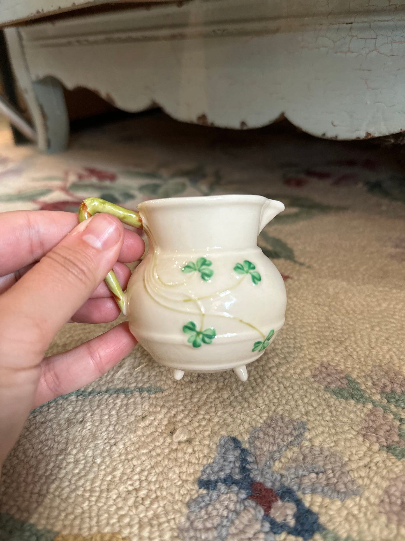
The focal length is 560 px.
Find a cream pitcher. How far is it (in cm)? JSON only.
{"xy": [200, 281], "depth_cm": 23.6}
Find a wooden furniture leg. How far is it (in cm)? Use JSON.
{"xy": [40, 100], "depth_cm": 60.1}
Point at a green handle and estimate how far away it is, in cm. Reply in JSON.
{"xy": [124, 218], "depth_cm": 26.1}
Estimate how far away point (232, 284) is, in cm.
23.7
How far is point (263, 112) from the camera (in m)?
0.376
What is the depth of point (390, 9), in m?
0.304
